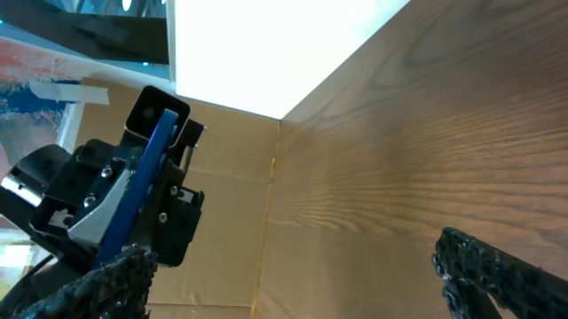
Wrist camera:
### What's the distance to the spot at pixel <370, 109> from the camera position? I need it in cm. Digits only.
48.6

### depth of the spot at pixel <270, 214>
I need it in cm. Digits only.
89.5

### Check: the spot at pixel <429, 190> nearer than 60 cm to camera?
yes

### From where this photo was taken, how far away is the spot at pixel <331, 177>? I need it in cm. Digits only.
57.0

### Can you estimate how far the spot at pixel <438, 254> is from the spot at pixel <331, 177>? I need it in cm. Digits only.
48.4

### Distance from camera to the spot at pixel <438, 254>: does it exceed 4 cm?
yes

